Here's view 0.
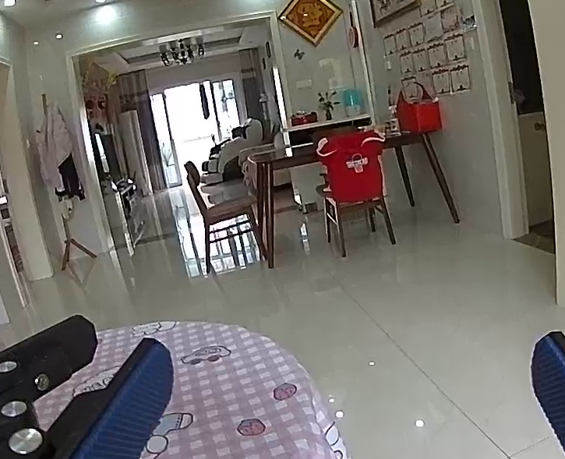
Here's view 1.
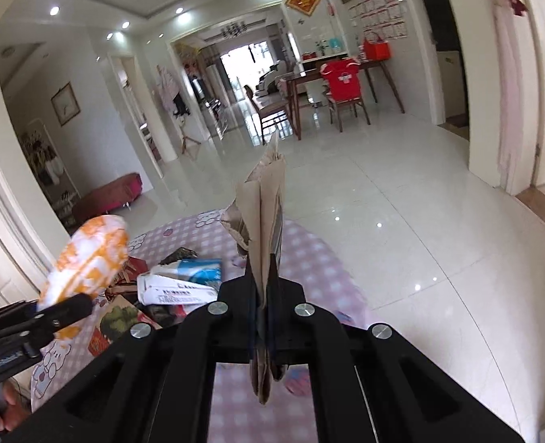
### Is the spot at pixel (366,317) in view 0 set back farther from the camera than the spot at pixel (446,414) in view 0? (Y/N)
Y

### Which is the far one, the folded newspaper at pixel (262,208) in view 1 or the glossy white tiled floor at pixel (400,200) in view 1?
glossy white tiled floor

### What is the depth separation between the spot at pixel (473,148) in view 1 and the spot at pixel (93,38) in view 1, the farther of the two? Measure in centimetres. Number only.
62

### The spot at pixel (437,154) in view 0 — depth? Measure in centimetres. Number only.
345

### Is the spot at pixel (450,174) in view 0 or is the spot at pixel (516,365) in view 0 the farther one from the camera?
spot at pixel (450,174) in view 0

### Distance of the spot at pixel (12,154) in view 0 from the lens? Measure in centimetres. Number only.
387

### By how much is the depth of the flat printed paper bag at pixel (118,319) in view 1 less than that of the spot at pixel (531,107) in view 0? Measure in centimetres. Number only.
240

